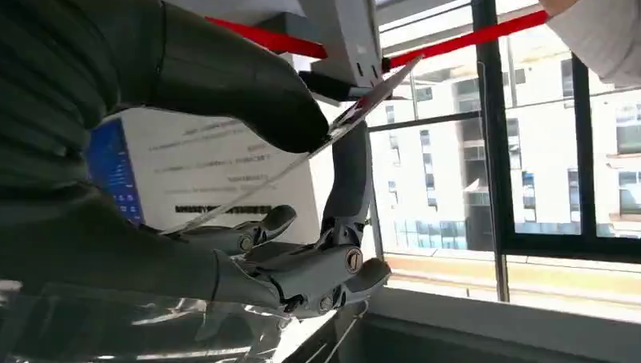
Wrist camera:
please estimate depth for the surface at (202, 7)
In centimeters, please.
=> It's about 281.7 cm away.
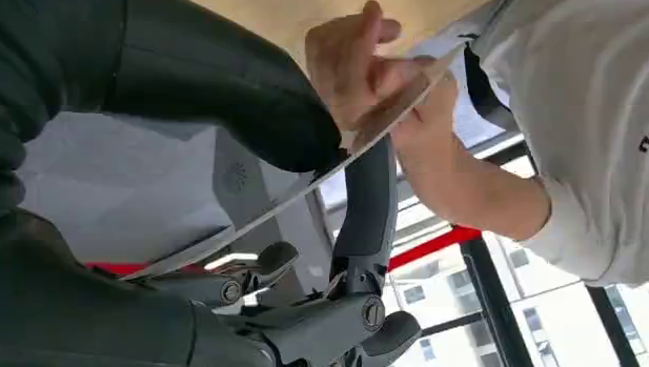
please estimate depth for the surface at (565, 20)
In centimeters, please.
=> It's about 63.7 cm away.
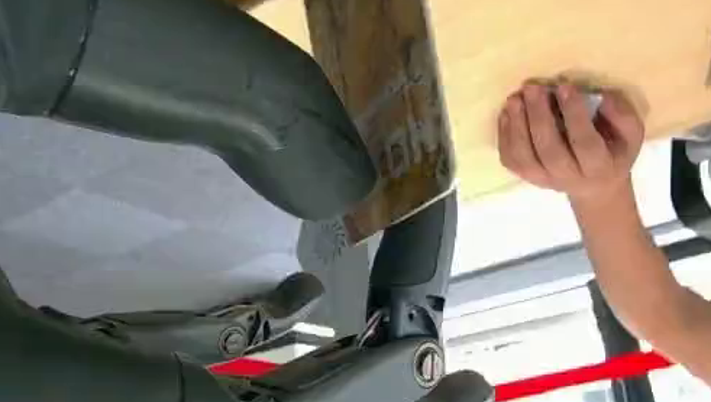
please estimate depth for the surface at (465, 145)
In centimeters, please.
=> It's about 56.6 cm away.
